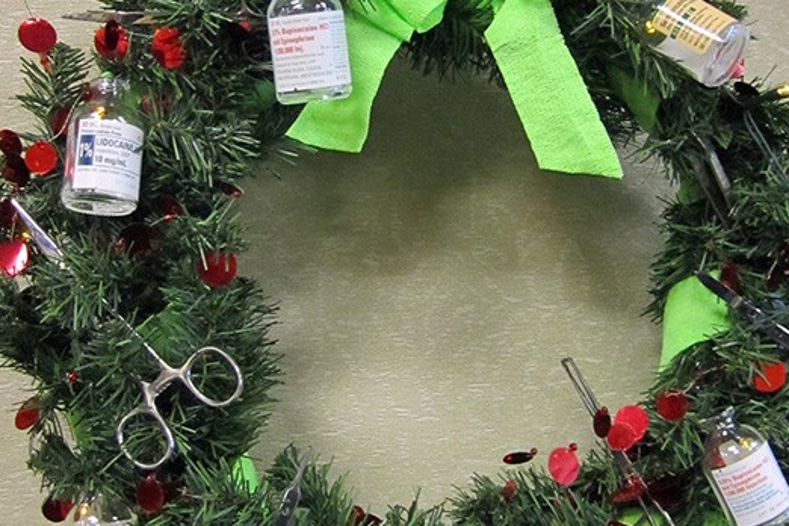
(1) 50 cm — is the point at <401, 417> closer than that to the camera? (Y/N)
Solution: N
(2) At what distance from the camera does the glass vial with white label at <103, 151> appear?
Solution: 89.8 cm
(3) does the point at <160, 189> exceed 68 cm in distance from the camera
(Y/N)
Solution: Y
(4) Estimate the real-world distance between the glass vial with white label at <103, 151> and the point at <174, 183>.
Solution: 5.1 cm
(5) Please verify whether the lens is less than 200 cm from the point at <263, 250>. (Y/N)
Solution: Y
